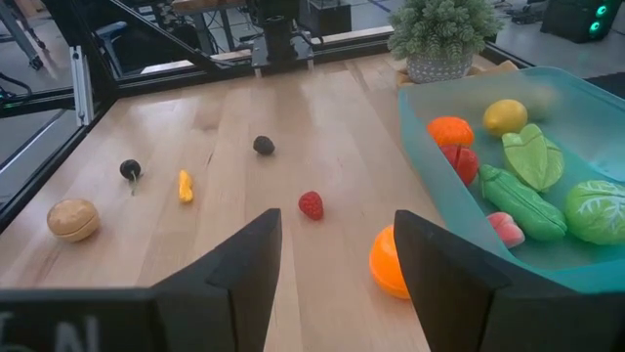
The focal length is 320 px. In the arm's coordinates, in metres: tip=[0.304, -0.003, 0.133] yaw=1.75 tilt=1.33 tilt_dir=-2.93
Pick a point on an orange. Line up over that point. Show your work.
Orange: at (385, 269)
Spot straight below the gripper: below the picture
Offset right in the picture ≈ 0.027 m
Offset up in the picture ≈ 0.070 m
Picture right, in the arm's axes = (cos(yaw), sin(yaw)) = (cos(1.75), sin(1.75)) = (-0.178, 0.984)
Picture up, in the arm's axes = (-sin(yaw), cos(yaw)) = (-0.984, -0.178)
Move = offset right * picture right + offset up * picture up = 0.027 * (-0.178, 0.984) + 0.070 * (-0.984, -0.178) = (-0.074, 0.014) m
Target = tip + move = (0.304, -0.003) + (-0.074, 0.014) = (0.230, 0.011) m
Distance to move = sqrt((-0.074)^2 + 0.014^2) = 0.075 m
Lined up before moving (within 0.02 m)? 0.075 >= 0.02, so no
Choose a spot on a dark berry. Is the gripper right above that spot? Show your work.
Dark berry: at (264, 145)
Spot straight below the gripper: below the picture
Offset right in the picture ≈ -0.089 m
Offset up in the picture ≈ 0.272 m
Picture right, in the arm's axes = (cos(yaw), sin(yaw)) = (cos(1.75), sin(1.75)) = (-0.178, 0.984)
Picture up, in the arm's axes = (-sin(yaw), cos(yaw)) = (-0.984, -0.178)
Move = offset right * picture right + offset up * picture up = -0.089 * (-0.178, 0.984) + 0.272 * (-0.984, -0.178) = (-0.252, -0.136) m
Target = tip + move = (0.304, -0.003) + (-0.252, -0.136) = (0.052, -0.139) m
Distance to move = sqrt((-0.252)^2 + (-0.136)^2) = 0.286 m
Lined up (within 0.02 m)? 0.286 >= 0.02, so no
